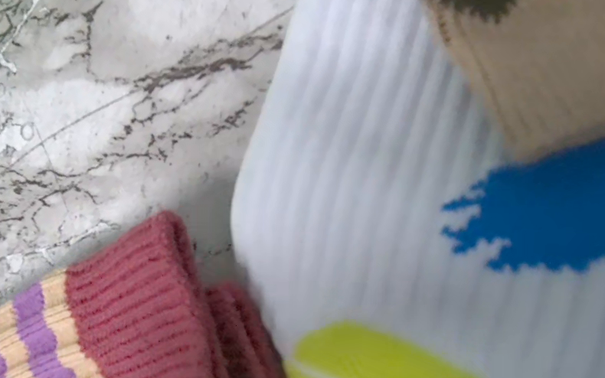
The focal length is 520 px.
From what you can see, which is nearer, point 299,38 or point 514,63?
point 514,63

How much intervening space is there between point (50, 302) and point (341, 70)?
0.10 meters

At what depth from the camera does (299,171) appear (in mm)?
130

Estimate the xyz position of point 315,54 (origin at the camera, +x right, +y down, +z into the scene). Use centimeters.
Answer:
(0.1, -3.0, 13.6)

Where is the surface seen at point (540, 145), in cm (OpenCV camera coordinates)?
(4.2, -0.7, 11.1)

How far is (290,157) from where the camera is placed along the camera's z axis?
0.13m

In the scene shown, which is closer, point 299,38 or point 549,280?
point 549,280

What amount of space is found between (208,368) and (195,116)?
0.07 m

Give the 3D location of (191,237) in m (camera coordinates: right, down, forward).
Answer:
(-0.032, 0.013, 0.144)

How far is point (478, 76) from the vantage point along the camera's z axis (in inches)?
4.56

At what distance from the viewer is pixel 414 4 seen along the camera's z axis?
0.438 feet

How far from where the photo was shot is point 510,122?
0.11 m

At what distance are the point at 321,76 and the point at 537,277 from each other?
0.06m

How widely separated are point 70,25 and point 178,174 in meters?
0.06

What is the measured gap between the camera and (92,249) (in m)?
0.15

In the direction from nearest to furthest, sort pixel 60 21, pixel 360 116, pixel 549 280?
pixel 549 280 → pixel 360 116 → pixel 60 21

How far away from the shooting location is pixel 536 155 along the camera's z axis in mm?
112

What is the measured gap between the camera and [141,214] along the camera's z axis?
14.7 cm

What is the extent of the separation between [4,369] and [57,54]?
9.4 centimetres

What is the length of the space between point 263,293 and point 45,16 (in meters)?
0.11

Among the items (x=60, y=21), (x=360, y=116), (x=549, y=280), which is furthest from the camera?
(x=60, y=21)

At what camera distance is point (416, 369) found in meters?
0.11

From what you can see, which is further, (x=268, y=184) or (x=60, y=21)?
(x=60, y=21)
